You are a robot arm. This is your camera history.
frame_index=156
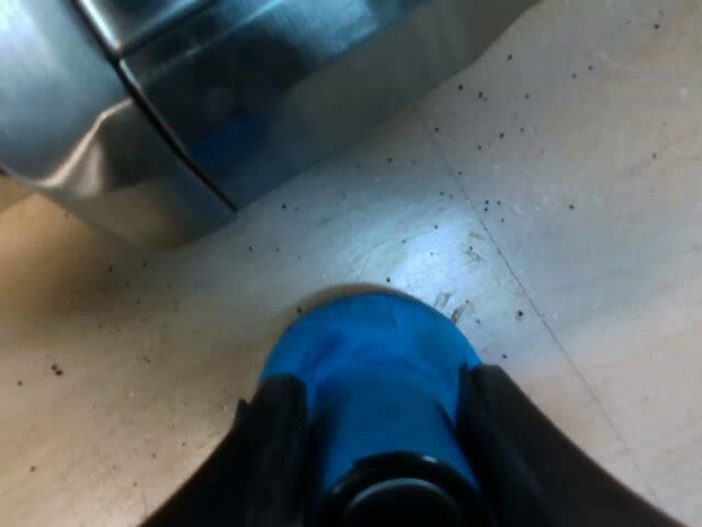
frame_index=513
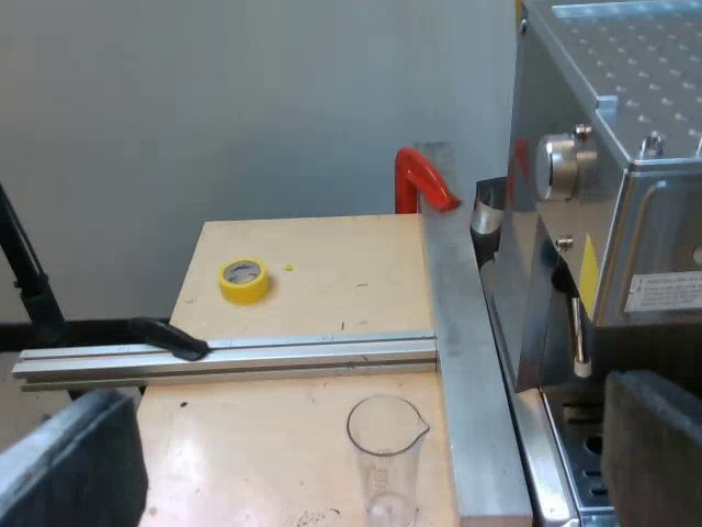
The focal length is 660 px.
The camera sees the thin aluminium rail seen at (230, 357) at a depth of twenty-five inches.
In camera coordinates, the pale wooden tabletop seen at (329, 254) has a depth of thirty-one inches.
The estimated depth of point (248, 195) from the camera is forty-two inches.
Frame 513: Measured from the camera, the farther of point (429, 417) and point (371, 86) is point (371, 86).
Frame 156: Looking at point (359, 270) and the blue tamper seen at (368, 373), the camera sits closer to the blue tamper seen at (368, 373).
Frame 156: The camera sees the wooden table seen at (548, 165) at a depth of six inches.
